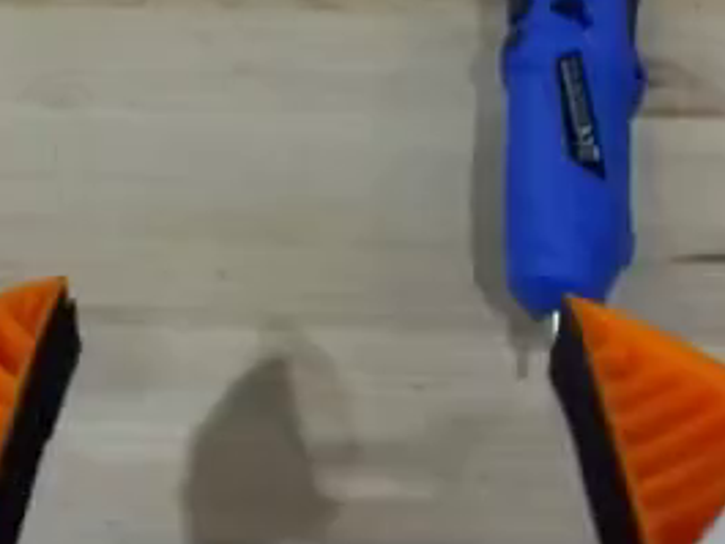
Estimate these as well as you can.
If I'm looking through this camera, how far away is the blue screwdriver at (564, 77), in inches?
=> 14.8
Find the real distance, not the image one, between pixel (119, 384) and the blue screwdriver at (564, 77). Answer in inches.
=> 8.1
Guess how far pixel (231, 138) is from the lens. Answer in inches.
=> 16.1
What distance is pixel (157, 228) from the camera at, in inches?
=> 15.8
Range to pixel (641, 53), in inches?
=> 16.8
